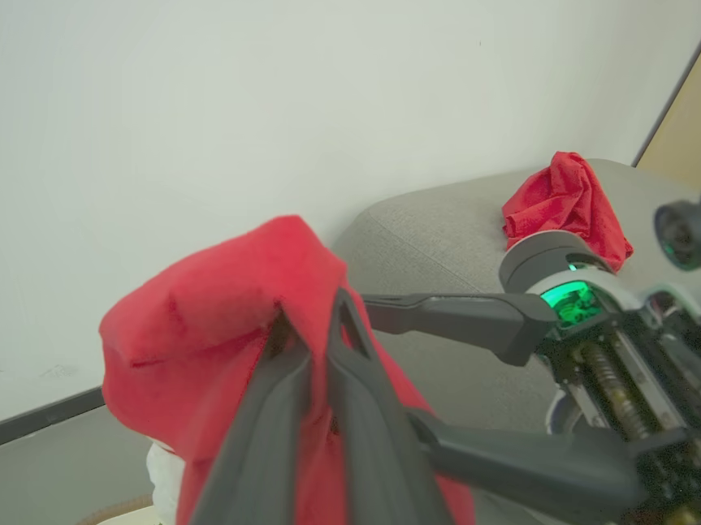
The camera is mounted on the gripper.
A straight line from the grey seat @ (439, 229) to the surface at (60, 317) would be 54 centimeters long.
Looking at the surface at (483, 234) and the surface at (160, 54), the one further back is the surface at (483, 234).
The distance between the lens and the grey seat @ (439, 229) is 61 centimeters.
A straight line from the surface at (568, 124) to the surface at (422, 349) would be 82 centimeters long.
